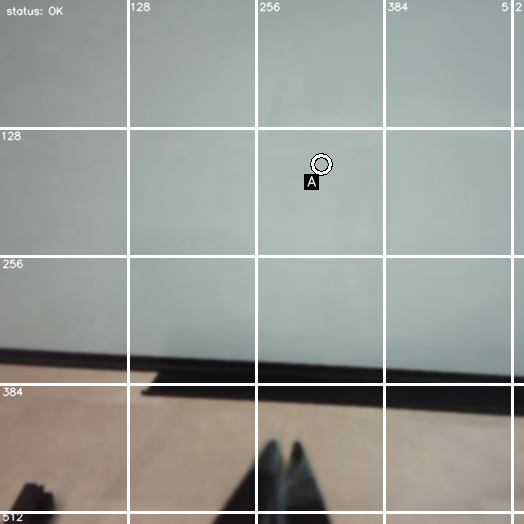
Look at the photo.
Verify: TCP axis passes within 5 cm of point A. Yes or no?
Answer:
No
